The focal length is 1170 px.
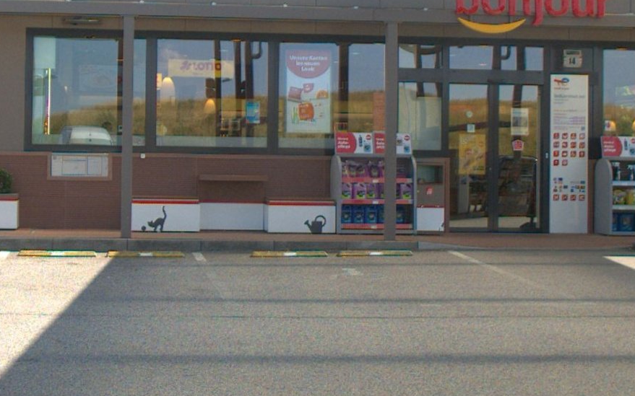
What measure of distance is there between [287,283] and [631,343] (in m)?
4.15

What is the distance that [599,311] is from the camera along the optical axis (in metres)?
11.2

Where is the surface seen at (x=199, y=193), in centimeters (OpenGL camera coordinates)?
(-176, 5, -1744)

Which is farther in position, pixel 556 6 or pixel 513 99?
pixel 513 99

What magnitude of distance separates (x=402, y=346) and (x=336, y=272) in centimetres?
457

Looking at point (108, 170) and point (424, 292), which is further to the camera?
point (108, 170)

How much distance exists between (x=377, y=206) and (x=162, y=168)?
10.7 ft

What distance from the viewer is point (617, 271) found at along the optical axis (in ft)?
46.6

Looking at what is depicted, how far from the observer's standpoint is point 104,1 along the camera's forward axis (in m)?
17.2

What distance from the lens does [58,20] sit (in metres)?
17.0

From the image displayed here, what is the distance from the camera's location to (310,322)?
1008 centimetres

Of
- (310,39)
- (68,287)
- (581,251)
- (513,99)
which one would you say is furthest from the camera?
(513,99)

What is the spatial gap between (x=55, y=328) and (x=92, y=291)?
214 cm

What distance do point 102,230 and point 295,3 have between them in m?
4.39

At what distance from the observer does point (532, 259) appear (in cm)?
1533

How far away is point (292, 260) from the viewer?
14.7 meters

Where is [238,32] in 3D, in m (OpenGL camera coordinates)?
(-1.19, 2.40, -17.57)

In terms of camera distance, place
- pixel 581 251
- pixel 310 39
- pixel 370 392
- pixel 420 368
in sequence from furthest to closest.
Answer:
pixel 310 39 → pixel 581 251 → pixel 420 368 → pixel 370 392

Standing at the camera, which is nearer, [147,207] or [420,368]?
[420,368]

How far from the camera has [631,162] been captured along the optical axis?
18465 mm

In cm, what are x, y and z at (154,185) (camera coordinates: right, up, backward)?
(-243, 17, -1738)

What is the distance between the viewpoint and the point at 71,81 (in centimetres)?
2123

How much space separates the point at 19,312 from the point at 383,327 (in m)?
3.14
